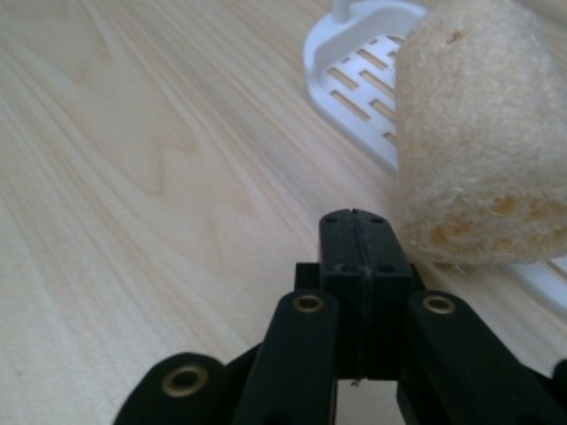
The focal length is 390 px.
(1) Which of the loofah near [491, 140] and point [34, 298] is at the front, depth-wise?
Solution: the loofah near [491, 140]
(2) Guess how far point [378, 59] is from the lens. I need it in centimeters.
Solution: approximately 17.1 cm
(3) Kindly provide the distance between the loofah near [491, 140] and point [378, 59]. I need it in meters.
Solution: approximately 0.101 m
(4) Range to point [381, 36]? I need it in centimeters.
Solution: approximately 17.7 cm
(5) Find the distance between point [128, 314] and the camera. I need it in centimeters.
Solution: approximately 13.0 cm
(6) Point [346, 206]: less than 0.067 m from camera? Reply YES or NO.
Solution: NO
